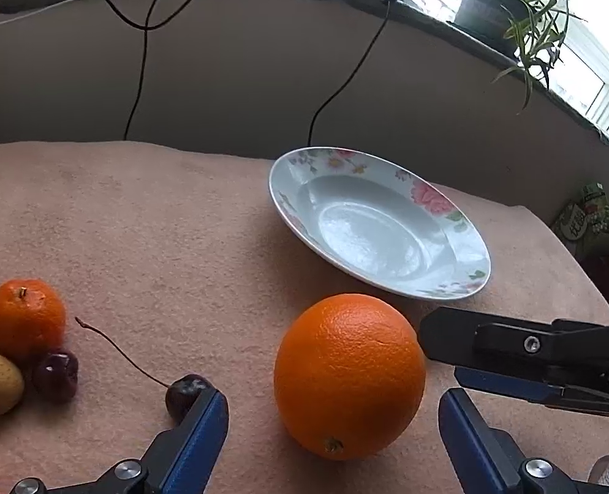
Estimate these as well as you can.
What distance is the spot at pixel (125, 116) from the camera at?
The spot at pixel (125, 116) appears at a camera distance of 40.1 centimetres.
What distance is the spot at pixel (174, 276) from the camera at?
The spot at pixel (174, 276) appears at a camera distance of 20.7 centimetres.
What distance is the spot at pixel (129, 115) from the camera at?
The spot at pixel (129, 115) appears at a camera distance of 40.2 centimetres.
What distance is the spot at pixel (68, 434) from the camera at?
The spot at pixel (68, 434) appears at a camera distance of 12.1 centimetres.
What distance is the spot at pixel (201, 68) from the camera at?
The spot at pixel (201, 68) appears at a camera distance of 39.3 centimetres.
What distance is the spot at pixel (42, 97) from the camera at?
The spot at pixel (42, 97) appears at a camera distance of 34.9 centimetres.
